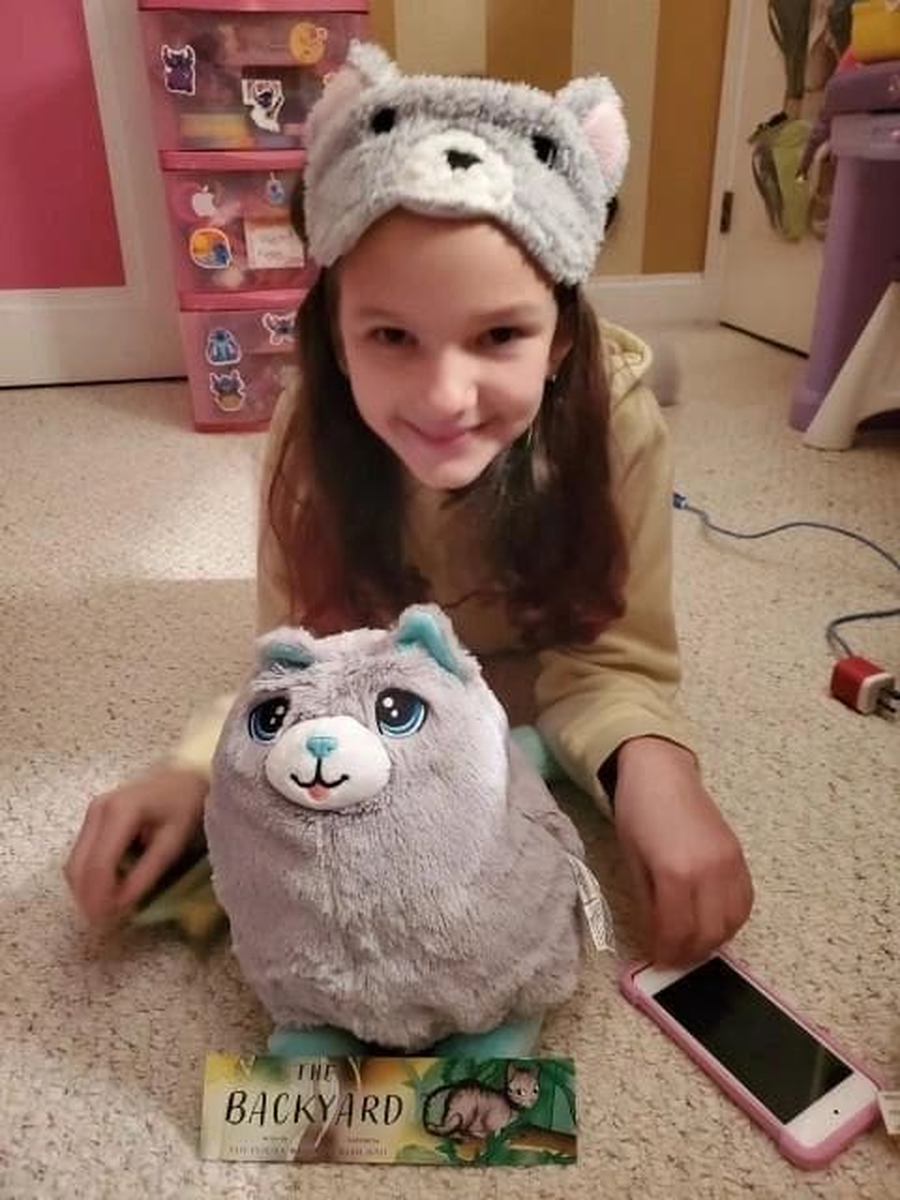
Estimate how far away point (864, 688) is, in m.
0.802
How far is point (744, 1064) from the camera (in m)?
0.508
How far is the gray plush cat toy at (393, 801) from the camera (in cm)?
48.1
